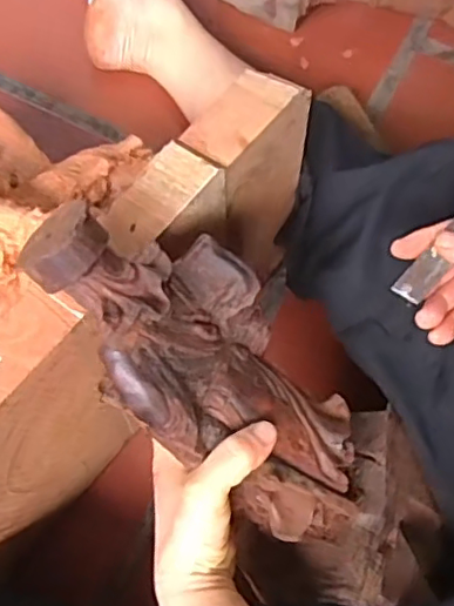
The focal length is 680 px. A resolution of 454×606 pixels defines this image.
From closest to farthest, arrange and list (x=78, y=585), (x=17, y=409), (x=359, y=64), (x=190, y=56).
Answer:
(x=17, y=409) → (x=78, y=585) → (x=190, y=56) → (x=359, y=64)

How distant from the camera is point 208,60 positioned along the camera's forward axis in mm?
687

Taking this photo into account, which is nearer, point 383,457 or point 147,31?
point 383,457

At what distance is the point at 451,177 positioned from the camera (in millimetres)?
528

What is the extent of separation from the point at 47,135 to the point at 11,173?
0.150 m

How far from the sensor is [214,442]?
381 mm

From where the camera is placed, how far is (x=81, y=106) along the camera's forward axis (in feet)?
2.515

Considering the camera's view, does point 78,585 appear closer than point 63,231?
No

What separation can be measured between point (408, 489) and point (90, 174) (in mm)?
318

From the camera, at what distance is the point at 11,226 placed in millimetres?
457

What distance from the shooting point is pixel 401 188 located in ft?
1.733

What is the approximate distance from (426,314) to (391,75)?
0.409 metres

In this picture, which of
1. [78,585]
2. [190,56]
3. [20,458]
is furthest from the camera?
[190,56]

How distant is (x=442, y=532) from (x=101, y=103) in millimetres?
553

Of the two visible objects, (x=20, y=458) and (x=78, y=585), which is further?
(x=78, y=585)

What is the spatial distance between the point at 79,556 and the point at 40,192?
28.1cm

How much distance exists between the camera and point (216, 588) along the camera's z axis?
36.5cm

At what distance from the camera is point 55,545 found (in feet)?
1.654

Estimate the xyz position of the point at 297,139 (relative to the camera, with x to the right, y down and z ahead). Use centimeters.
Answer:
(5.0, -11.6, 51.8)

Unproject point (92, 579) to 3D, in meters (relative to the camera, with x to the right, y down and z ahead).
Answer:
(-0.104, 0.212, 0.493)

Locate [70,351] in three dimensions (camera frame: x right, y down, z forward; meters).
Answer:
(-0.094, 0.030, 0.401)

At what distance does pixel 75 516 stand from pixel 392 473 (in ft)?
0.841

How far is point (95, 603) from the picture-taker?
478mm
